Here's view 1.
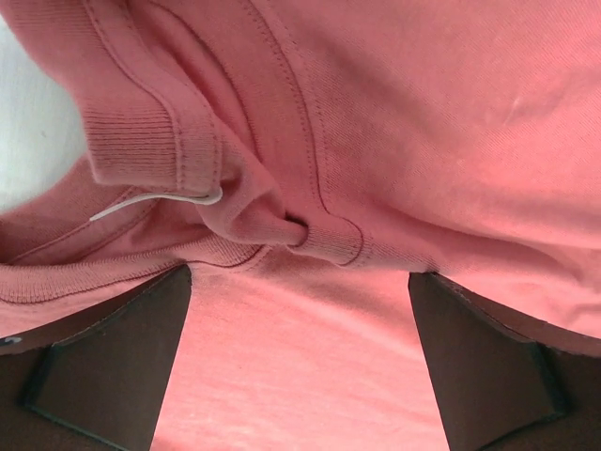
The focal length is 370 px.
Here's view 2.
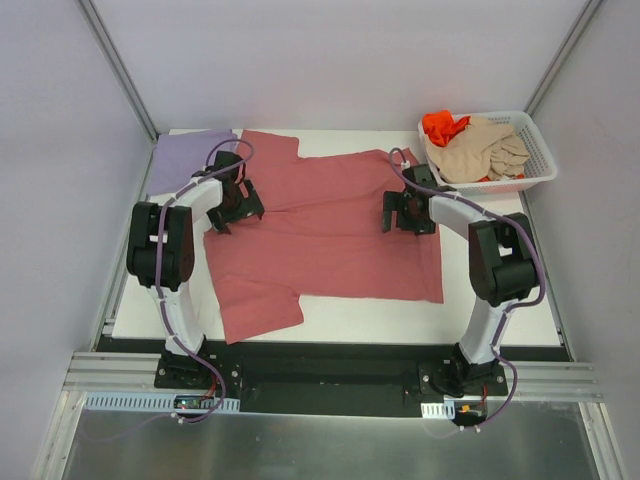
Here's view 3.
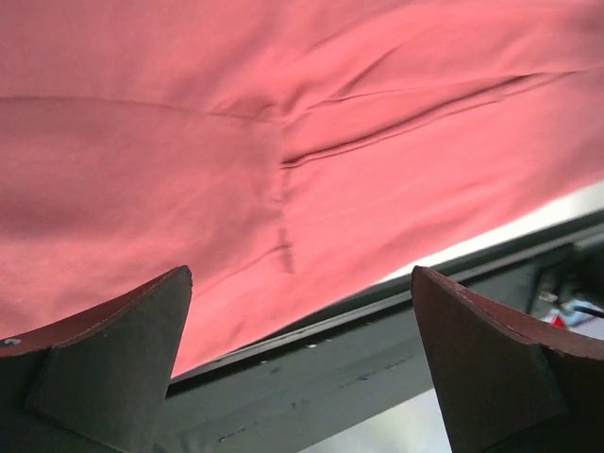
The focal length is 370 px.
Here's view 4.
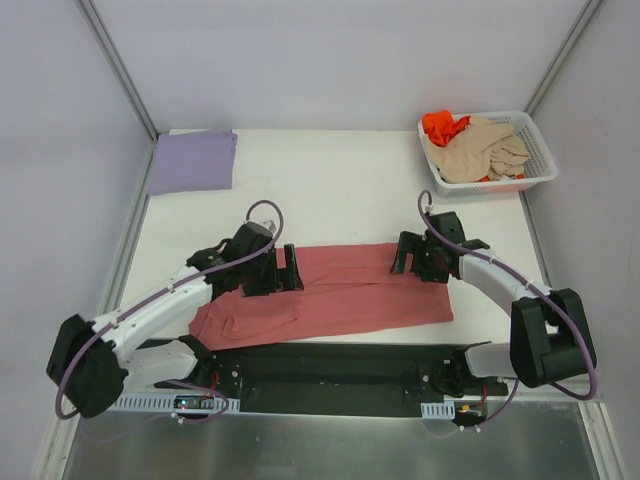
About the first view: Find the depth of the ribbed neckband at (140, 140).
Around 10.0 centimetres.
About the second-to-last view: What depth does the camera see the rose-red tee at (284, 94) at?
Around 19.1 centimetres.
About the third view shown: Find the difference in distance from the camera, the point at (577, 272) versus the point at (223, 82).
Around 23.6 centimetres.
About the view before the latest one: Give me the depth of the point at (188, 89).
Around 17.1 centimetres.
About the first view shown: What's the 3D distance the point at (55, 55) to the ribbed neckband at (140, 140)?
Around 3.2 centimetres.
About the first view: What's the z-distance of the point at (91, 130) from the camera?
Around 9.7 centimetres.
